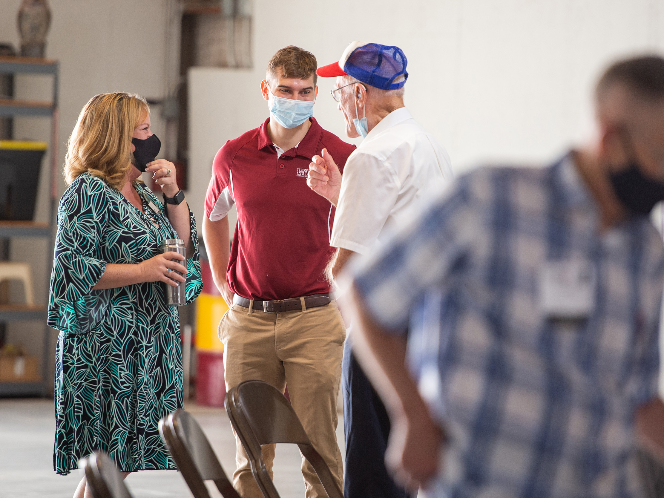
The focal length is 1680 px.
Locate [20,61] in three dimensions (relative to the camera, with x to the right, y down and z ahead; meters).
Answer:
(-2.40, -1.44, 12.97)

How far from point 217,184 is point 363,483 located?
1.96 m

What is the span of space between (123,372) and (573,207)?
3.08 meters

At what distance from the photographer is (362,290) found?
2275 millimetres

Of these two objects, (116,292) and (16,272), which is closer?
(116,292)

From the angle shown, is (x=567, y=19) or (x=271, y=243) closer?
(x=271, y=243)

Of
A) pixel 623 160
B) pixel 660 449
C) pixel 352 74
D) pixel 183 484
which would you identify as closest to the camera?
pixel 623 160

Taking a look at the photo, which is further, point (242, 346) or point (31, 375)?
point (31, 375)

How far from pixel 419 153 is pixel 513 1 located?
5.70 metres

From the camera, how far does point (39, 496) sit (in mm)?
7835

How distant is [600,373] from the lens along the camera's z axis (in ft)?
7.49

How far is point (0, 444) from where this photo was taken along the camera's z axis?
9897mm

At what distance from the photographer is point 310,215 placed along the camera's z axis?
230 inches

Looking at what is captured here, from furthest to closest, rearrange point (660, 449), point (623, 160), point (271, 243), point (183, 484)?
point (183, 484) > point (271, 243) > point (660, 449) > point (623, 160)

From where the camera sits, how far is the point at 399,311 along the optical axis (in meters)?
2.23

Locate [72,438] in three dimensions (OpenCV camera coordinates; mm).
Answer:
(-777, 567, 5046)

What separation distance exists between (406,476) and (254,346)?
3.60 meters

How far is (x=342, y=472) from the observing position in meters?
6.00

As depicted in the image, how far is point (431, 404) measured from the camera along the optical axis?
7.86 feet

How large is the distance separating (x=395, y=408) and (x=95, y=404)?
2872mm

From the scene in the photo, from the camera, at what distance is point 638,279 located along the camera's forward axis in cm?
234

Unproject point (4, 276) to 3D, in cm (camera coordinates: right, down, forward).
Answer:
(-259, 22, 1330)

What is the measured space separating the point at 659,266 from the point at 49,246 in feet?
38.4
